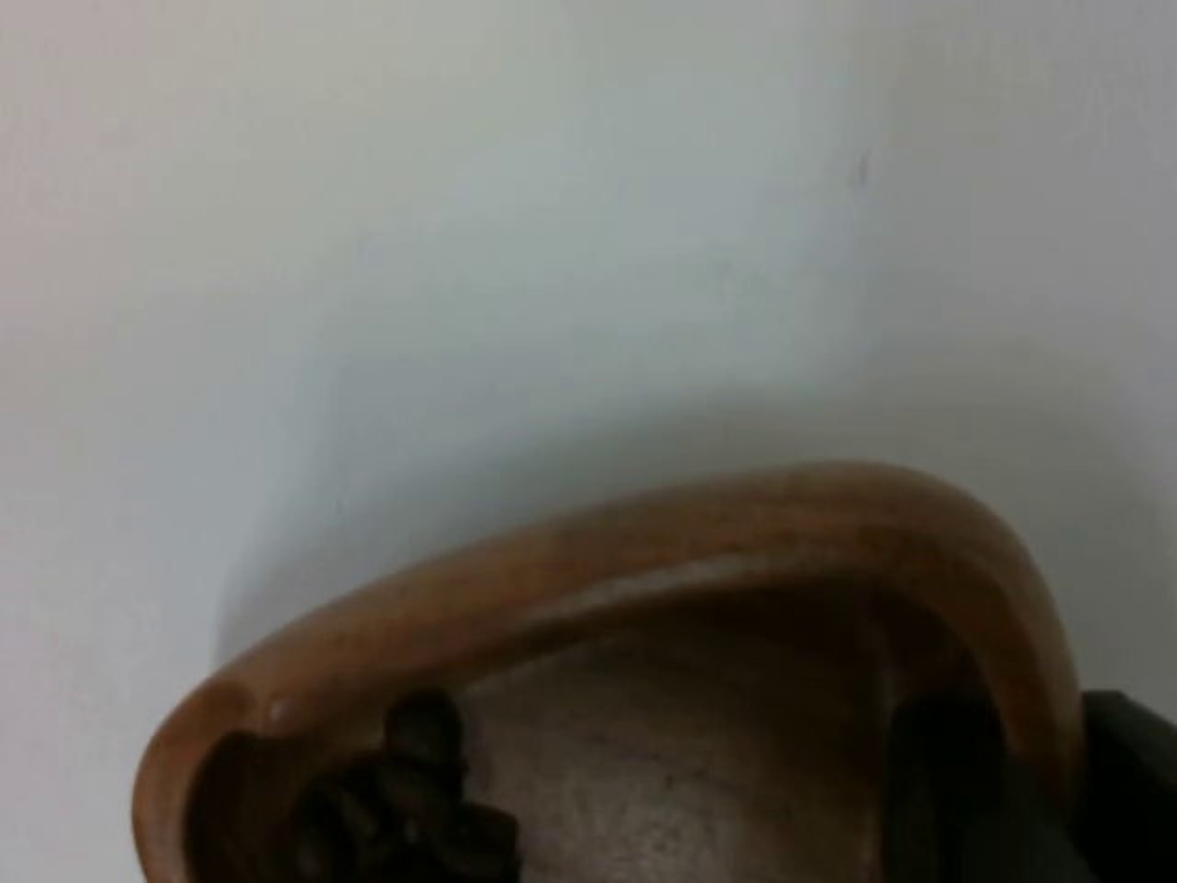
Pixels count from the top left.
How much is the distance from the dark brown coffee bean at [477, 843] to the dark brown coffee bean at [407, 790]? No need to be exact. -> 1 centimetre
